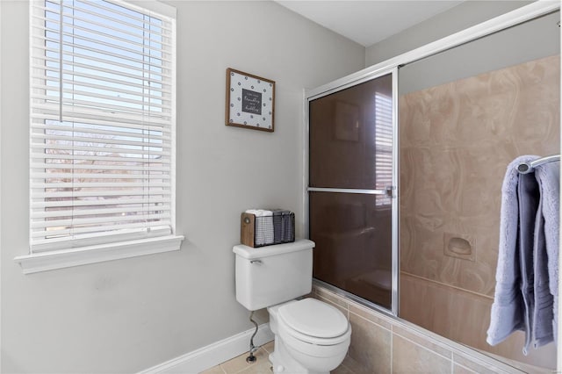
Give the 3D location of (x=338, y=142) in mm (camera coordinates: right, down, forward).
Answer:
(421, -325, 2035)

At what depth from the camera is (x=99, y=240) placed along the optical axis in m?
1.45

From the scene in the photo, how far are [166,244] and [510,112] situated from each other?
2351 millimetres

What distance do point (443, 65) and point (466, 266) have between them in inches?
60.7

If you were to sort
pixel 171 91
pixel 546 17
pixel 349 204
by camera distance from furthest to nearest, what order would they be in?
pixel 349 204
pixel 171 91
pixel 546 17

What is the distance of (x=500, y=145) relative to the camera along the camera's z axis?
1886 millimetres

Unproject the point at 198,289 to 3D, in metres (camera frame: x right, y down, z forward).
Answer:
(-0.52, 0.65, 1.75)

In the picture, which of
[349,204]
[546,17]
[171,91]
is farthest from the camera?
[349,204]

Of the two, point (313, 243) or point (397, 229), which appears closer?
point (397, 229)

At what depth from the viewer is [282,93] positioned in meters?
2.14

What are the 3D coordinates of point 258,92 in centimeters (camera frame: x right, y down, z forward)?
(-16, -67, 198)

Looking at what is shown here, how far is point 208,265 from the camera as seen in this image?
5.90 feet

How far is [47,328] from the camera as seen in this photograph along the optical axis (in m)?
1.32

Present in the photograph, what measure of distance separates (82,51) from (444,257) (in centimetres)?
270

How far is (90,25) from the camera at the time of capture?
1.43 metres

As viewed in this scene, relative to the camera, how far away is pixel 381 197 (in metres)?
1.75

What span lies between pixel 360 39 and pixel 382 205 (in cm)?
175

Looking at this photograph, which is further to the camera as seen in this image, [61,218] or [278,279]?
[278,279]

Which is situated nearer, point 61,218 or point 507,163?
point 61,218

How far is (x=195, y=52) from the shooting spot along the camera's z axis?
1729 mm

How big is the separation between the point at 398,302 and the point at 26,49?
2.31 m

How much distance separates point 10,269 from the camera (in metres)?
1.25

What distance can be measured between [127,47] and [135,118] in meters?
0.39
